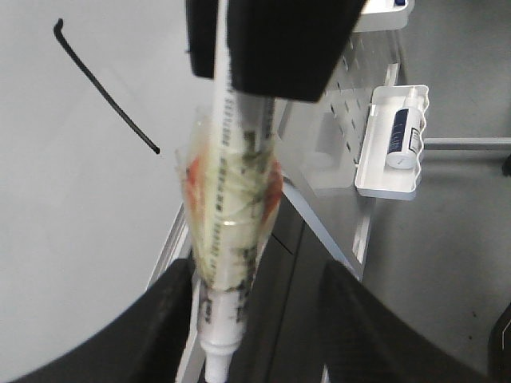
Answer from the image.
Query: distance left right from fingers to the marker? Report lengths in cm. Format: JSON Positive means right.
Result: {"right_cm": -0.6}
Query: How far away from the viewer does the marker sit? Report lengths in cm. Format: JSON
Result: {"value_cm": 10.2}
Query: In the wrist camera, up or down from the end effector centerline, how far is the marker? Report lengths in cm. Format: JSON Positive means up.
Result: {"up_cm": 2.0}
